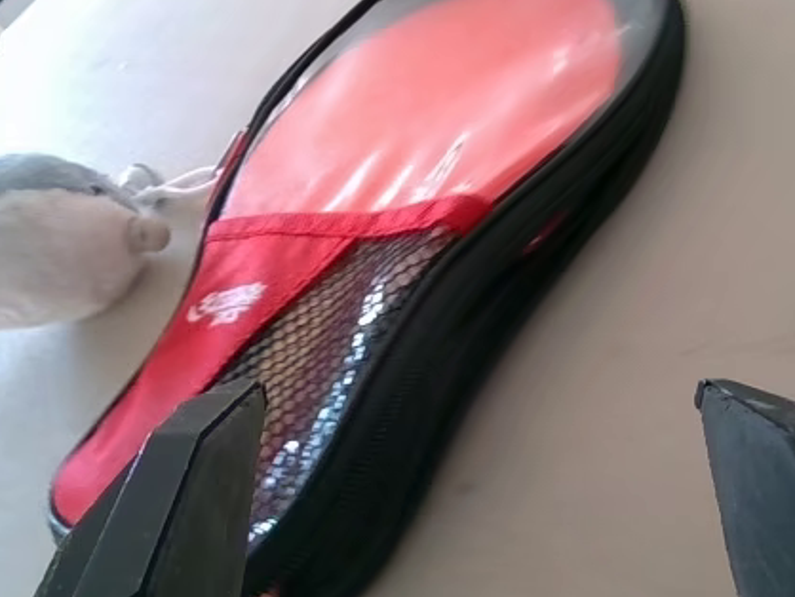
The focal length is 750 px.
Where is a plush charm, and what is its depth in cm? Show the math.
Pixel: (23, 240)
Endpoints: (10, 327), (30, 155)
Size in the image = √((30 - 10)² + (327 - 155)²) = 173 px
True size ≈ 6.8 cm
Depth = focal length × true size / size in the image = 750 × 6.8 / 173 = 29.5 cm
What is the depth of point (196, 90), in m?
0.407
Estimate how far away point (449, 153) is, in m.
0.225
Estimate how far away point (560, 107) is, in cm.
21.7
